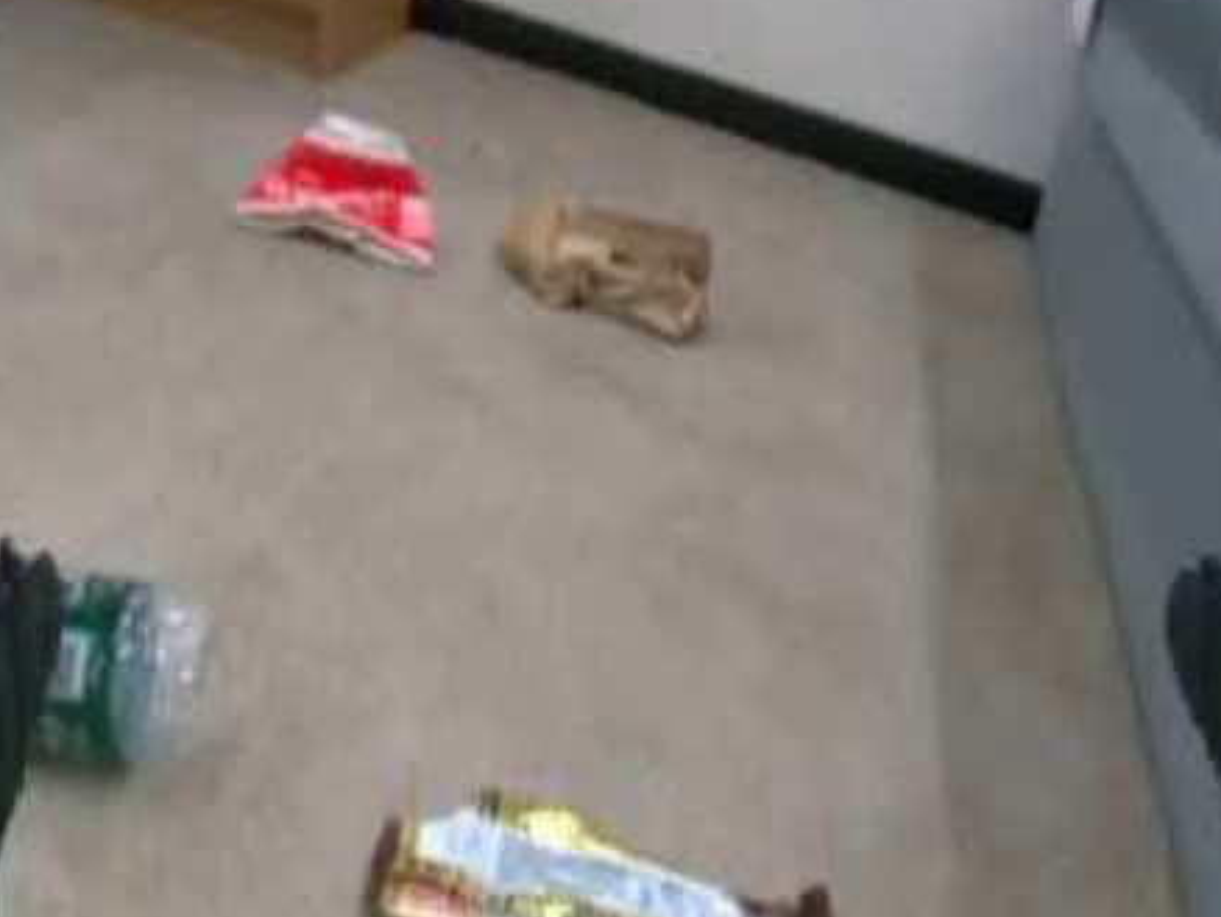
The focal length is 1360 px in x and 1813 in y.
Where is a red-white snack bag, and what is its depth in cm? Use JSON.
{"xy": [352, 190], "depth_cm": 116.1}
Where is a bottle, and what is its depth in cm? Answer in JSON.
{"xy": [118, 706], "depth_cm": 57.3}
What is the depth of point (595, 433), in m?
0.981
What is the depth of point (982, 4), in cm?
162.0
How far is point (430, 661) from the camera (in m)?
0.722
